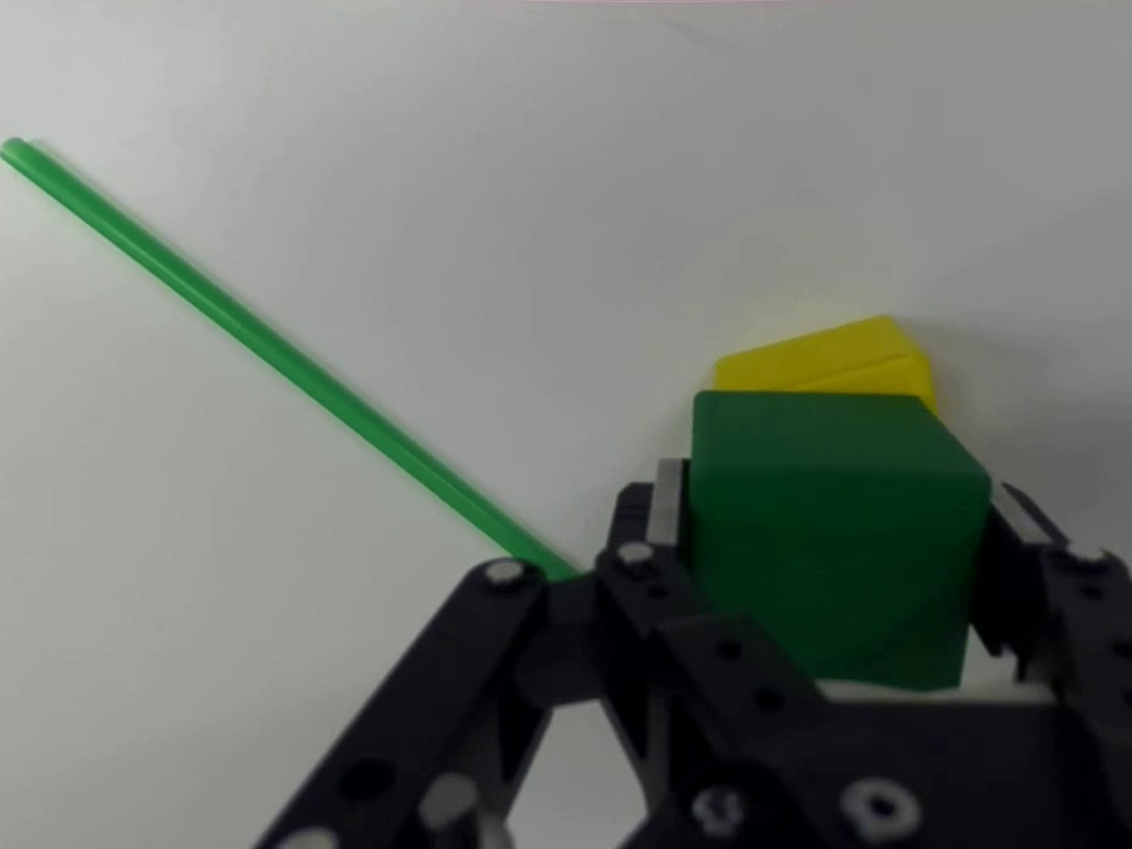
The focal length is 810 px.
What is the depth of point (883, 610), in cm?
15.2
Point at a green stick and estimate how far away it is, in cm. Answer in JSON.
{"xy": [290, 361], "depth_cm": 23.9}
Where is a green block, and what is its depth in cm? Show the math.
Location: (837, 531)
Endpoints: (693, 527), (976, 546)
Size in the image = sqrt((976 - 693)^2 + (546 - 527)^2) = 284 px
True size ≈ 5.1 cm
Depth = focal length * true size / size in the image = 810 * 5.1 / 284 = 14.5 cm
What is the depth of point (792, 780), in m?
0.07
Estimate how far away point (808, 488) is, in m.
0.14
